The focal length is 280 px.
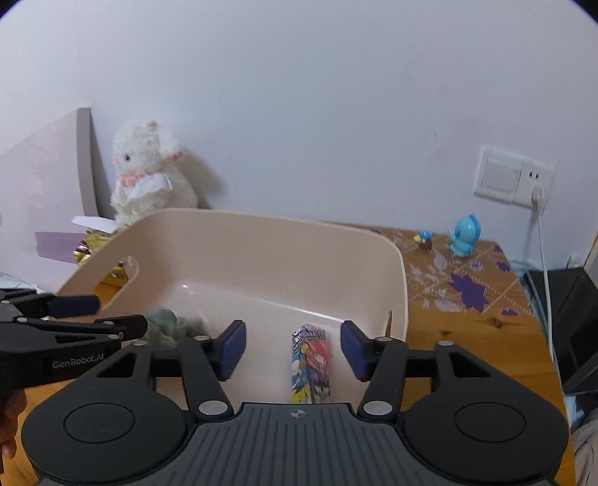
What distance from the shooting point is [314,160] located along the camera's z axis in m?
0.45

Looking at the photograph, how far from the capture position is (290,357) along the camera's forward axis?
28.3 cm

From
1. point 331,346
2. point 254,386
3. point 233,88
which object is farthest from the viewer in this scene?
point 233,88

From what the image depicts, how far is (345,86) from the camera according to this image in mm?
360

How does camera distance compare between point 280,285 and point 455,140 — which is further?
point 455,140

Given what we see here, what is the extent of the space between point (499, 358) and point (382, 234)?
0.29 metres

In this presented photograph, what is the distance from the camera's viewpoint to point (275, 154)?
0.45 meters

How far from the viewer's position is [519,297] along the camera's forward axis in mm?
331

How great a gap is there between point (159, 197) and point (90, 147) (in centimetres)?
31.2

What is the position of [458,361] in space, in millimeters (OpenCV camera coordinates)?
(54, 33, 79)

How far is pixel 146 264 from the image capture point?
317mm

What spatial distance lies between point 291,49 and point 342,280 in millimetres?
353

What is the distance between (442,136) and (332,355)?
0.37 m

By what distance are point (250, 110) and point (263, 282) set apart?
28.9 centimetres

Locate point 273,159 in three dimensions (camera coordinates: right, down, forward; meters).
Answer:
(-0.044, -0.179, 0.458)

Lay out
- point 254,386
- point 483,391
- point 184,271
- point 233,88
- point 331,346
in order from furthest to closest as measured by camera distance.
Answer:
point 233,88 > point 184,271 > point 331,346 > point 254,386 > point 483,391

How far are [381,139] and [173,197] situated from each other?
0.35m

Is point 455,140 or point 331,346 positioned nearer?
point 331,346

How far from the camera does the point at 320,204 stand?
0.49 metres

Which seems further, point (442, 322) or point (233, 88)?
point (233, 88)

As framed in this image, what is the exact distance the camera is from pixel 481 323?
0.990 feet

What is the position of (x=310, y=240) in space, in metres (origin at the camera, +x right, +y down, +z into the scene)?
(0.011, -0.022, 0.278)

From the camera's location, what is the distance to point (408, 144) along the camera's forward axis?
395 mm
